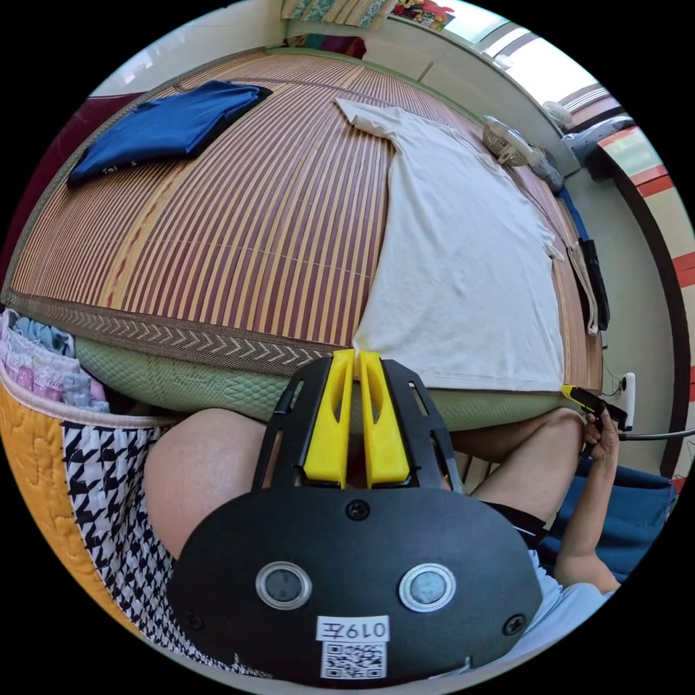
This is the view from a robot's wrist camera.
the surface at column 241, row 305 distance from lens: 9.7 inches
the surface at column 310, row 258 distance from lens: 11.0 inches
the surface at column 301, row 292 distance from lens: 10.8 inches
the surface at column 247, row 254 distance from lens: 9.8 inches
the surface at column 475, row 280 distance from lens: 15.2 inches
